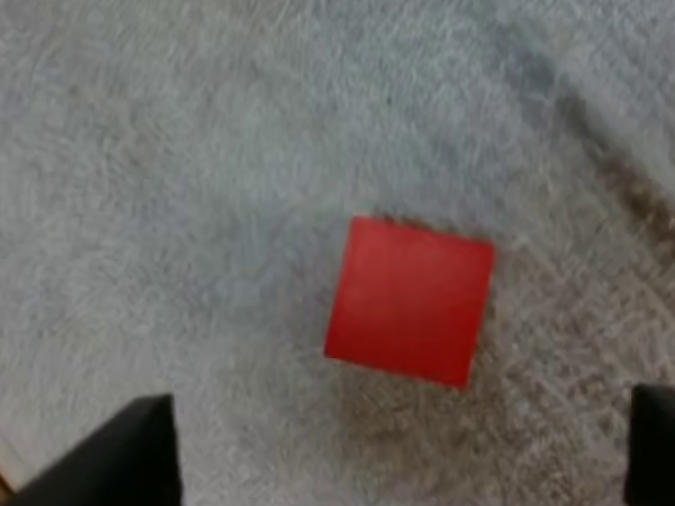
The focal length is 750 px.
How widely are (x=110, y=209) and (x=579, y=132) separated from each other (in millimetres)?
147

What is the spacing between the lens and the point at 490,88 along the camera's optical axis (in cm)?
22.7

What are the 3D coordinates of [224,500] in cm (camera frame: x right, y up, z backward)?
(-3.5, -7.8, -24.0)

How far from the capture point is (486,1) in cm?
22.6

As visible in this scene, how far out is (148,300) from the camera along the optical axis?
24.2 cm

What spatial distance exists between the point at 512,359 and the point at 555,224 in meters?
0.043

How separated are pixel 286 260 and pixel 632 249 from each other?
0.341ft

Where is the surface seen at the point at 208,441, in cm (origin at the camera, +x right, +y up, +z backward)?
(-4.1, -5.9, -24.0)

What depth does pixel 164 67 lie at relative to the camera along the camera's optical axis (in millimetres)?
238

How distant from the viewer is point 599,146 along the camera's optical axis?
8.80 inches

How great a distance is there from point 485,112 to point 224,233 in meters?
0.088

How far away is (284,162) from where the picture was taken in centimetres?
23.5

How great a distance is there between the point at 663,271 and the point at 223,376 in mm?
137

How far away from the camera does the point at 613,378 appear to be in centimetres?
22.4

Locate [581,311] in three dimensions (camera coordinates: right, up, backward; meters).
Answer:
(0.073, -0.018, -0.225)

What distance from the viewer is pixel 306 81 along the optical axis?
0.232 metres

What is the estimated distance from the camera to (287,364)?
237 millimetres

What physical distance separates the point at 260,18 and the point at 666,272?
144mm
